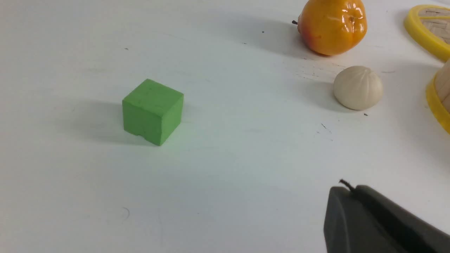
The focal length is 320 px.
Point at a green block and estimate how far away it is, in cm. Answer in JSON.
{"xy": [153, 112], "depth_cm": 23.6}
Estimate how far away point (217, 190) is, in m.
0.24
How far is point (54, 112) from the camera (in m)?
0.26
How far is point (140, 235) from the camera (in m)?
0.20
